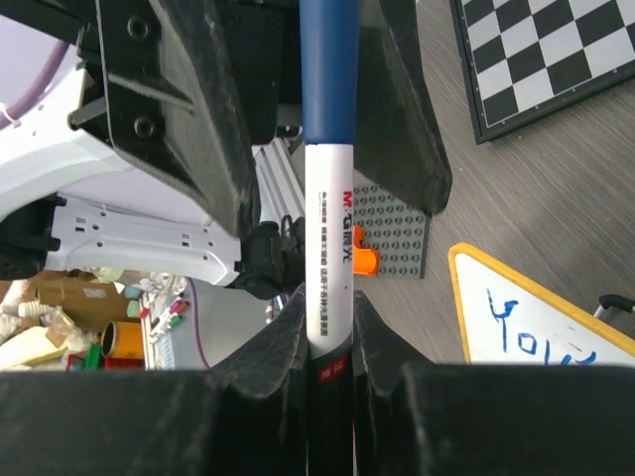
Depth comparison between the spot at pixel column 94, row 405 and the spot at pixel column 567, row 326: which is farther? the spot at pixel column 567, row 326
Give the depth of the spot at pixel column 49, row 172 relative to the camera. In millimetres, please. 316 mm
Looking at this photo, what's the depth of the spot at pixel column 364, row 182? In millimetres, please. 603 mm
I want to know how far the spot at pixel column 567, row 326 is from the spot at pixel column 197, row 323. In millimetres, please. 759 mm
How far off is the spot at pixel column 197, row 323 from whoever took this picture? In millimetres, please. 870 mm
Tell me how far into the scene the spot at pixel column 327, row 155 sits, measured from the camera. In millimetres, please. 83 mm
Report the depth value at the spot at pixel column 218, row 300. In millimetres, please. 831 mm
